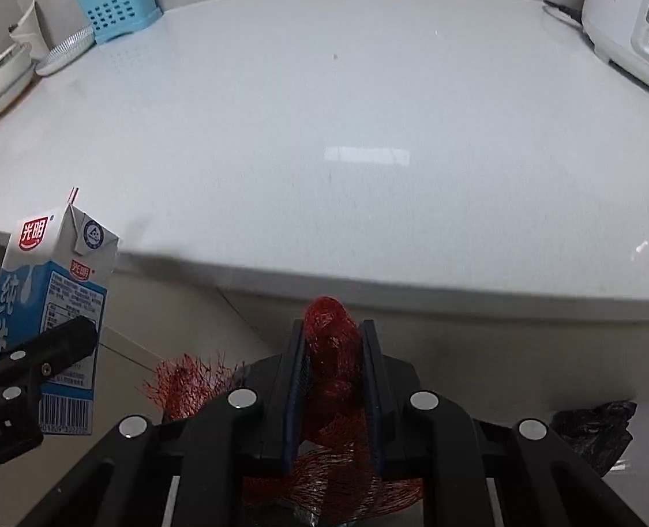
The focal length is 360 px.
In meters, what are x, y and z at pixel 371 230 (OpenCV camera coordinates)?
(0.029, -0.020, 0.213)

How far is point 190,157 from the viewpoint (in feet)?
0.89

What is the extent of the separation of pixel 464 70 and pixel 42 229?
1.193 feet

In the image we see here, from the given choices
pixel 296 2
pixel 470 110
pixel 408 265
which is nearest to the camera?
pixel 408 265

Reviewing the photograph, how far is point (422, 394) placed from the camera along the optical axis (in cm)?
7.8

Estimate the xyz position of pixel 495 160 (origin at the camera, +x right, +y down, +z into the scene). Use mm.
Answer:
(124, -74, 230)

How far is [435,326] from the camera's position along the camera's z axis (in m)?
0.29

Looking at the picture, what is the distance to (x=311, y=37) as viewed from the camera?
0.36 metres

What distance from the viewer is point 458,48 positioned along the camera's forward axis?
0.32 metres

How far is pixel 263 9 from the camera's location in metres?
0.44

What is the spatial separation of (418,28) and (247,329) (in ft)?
1.37

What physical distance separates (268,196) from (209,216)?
4.4 cm

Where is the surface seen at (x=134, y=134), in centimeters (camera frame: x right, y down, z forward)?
(-19.6, -12.9, 30.8)

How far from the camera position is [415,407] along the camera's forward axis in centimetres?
7.3

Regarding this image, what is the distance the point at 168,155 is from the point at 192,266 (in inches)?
4.76

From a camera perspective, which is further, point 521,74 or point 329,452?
point 521,74

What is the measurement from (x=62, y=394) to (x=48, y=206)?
0.847 ft

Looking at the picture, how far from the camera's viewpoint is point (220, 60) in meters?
0.36

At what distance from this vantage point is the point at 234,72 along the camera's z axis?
1.106 feet

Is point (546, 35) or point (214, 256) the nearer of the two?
point (214, 256)

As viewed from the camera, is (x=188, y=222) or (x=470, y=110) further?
(x=470, y=110)

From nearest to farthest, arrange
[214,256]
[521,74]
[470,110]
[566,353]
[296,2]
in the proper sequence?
[214,256] < [470,110] < [521,74] < [566,353] < [296,2]

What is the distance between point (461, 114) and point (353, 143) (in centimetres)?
9.7
